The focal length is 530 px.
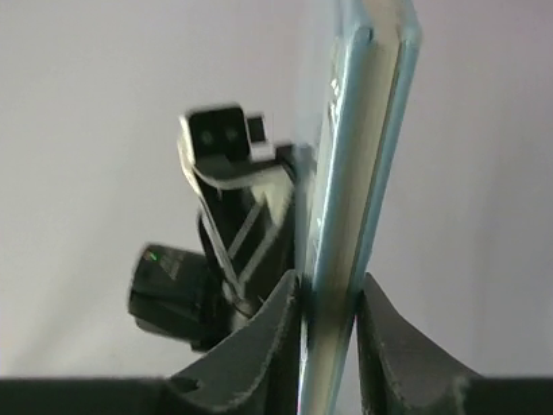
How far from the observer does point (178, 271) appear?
0.384 metres

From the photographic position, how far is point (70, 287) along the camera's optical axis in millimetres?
814

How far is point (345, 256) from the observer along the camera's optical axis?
4.74 inches

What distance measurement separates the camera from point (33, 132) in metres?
0.784

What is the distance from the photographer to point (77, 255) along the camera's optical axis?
804 mm

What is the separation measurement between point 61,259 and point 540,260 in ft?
2.262

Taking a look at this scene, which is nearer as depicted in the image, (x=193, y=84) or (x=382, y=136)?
(x=382, y=136)

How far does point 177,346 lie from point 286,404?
2.405ft

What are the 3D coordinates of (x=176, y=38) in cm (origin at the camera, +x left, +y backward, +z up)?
(13.5, -73.4, 23.0)

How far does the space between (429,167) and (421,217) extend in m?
0.070

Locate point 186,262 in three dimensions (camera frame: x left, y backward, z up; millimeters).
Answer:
(63, -388, -39)

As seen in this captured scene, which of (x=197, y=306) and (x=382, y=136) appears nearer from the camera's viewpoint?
(x=382, y=136)

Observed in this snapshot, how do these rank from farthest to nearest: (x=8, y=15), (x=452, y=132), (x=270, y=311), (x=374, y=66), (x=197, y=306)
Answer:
(x=8, y=15), (x=452, y=132), (x=197, y=306), (x=270, y=311), (x=374, y=66)

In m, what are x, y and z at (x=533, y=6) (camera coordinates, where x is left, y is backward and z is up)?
(-0.334, -0.651, 0.263)

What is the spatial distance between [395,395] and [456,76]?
0.681 m

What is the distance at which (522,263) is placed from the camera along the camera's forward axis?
27.71 inches

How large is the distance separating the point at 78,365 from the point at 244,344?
0.820 metres

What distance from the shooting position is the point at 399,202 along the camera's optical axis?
71.7 centimetres

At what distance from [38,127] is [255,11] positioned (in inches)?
13.69

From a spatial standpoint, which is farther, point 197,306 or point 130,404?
point 197,306

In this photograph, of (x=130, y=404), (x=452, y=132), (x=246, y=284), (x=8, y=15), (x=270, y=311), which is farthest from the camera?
(x=8, y=15)

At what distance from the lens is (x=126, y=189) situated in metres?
0.778

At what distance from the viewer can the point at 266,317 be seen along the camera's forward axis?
0.110 metres
